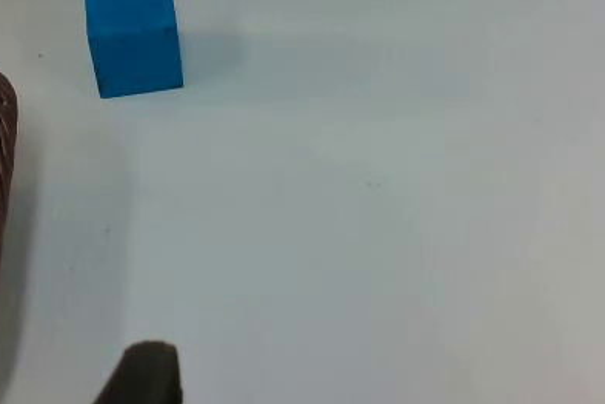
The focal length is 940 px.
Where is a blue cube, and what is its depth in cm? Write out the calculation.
Position in the image: (133, 30)
Edge pixels: (88, 39), (176, 27)
Apparent span = sqrt((176 - 88)^2 + (39 - 27)^2) = 89 px
True span: about 4.8 cm
Depth = focal length * true span / apparent span = 940 * 4.8 / 89 = 50.7 cm
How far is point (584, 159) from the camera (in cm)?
49.0
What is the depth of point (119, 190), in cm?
49.3
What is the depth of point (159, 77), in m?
0.530
